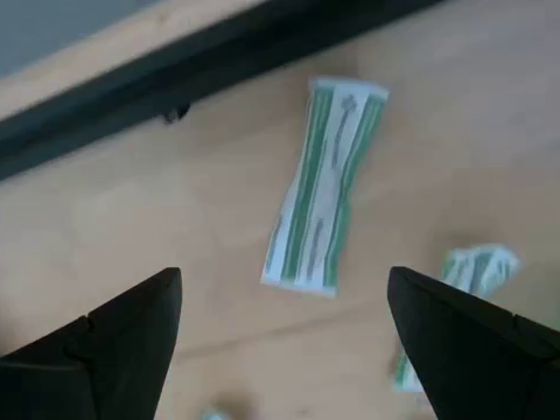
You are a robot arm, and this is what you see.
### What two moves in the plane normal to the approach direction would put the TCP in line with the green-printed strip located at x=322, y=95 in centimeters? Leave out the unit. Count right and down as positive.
[+1.5, -4.9]

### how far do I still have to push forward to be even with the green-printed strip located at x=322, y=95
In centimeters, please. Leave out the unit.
4.3

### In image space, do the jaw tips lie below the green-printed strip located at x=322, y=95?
yes

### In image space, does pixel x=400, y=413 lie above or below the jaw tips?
below

